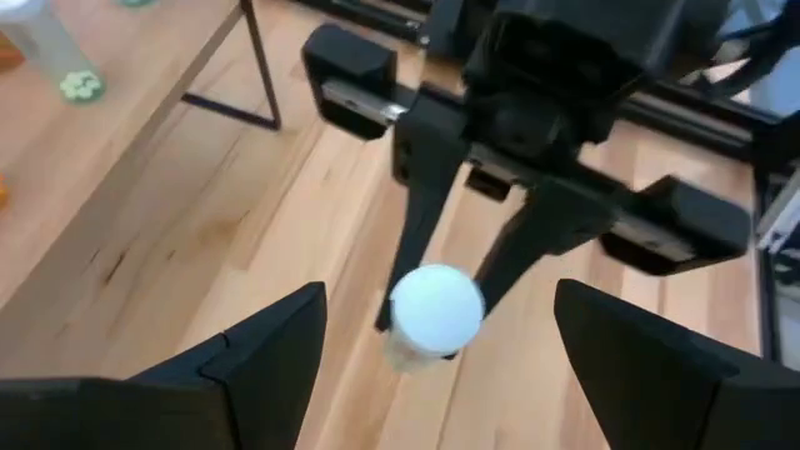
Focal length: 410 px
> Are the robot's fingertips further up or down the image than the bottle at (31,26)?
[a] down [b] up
a
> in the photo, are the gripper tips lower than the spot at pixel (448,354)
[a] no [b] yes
a
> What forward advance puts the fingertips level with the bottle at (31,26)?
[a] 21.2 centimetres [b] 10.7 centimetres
b
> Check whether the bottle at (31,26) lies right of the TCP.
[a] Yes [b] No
b
